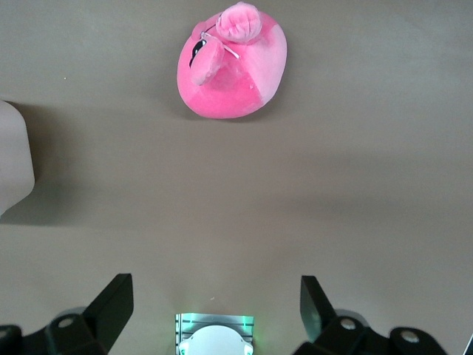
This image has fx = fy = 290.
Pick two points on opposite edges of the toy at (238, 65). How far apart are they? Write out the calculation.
Physical span ≈ 15.1 cm
Opposite edges: (187, 40), (278, 86)
Span in the image = √((278 - 187)² + (86 - 40)²) = 102 px
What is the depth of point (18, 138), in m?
0.503
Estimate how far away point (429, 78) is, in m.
0.530
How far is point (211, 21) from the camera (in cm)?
39.7
